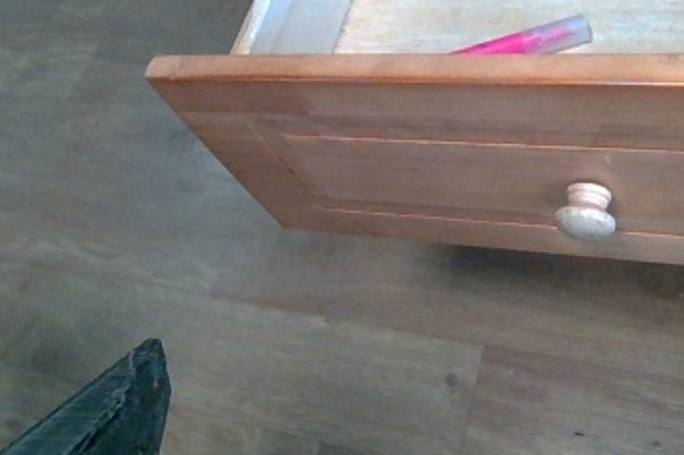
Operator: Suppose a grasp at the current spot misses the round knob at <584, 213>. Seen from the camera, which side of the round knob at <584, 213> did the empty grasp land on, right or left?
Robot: left
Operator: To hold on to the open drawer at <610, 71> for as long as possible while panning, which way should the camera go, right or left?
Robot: right
